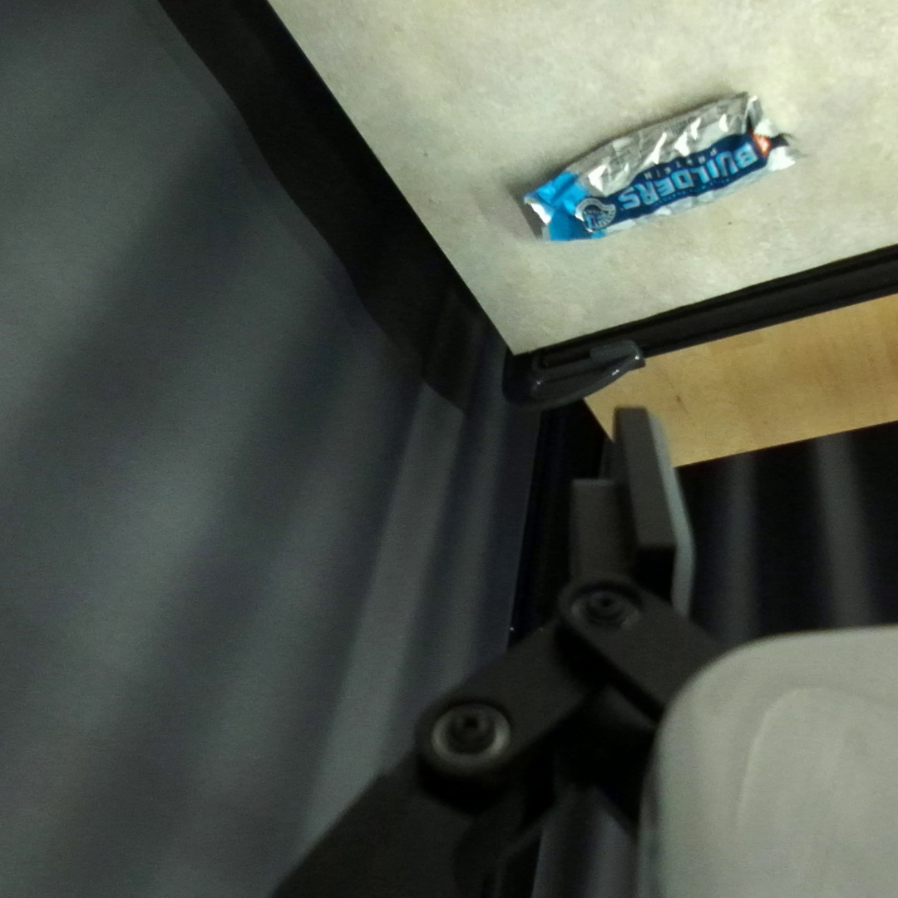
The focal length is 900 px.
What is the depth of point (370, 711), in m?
0.69
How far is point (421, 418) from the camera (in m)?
0.80
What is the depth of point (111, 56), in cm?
48.9
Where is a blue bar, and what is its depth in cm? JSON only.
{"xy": [658, 170], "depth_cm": 47.1}
